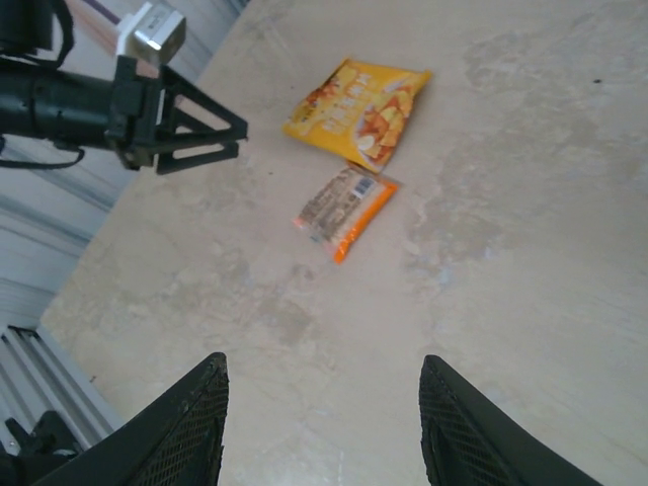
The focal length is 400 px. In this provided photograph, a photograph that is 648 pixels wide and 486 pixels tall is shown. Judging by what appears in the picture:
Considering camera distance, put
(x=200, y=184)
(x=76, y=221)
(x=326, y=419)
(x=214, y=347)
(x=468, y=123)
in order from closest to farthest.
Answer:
(x=326, y=419) → (x=468, y=123) → (x=214, y=347) → (x=200, y=184) → (x=76, y=221)

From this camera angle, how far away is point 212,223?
528mm

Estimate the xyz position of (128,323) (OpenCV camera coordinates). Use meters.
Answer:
(-0.256, 0.110, 0.525)

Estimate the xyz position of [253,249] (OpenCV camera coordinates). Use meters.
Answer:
(-0.081, 0.011, 0.477)

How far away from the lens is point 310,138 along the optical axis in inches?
18.81

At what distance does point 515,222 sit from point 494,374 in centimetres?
13.3

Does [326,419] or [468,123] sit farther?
[468,123]

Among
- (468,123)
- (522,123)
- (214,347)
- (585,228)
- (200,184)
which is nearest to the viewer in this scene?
(585,228)

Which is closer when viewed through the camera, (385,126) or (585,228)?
(585,228)

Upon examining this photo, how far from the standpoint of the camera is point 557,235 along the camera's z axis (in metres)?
0.333

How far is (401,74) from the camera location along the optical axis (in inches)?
18.21

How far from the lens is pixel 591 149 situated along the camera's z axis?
348mm

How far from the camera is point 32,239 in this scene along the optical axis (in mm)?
637

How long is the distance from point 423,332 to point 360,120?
248mm

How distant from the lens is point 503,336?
32.1 centimetres

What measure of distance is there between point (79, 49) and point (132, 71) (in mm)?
419

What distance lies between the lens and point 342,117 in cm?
47.1

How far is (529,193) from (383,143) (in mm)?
157

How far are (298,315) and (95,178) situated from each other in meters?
0.485

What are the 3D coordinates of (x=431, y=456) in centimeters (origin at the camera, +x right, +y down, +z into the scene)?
(2.4, 4.6, 8.5)

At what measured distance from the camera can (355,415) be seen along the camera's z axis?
0.348 meters

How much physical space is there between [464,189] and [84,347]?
529 millimetres

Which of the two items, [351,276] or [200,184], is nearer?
[351,276]
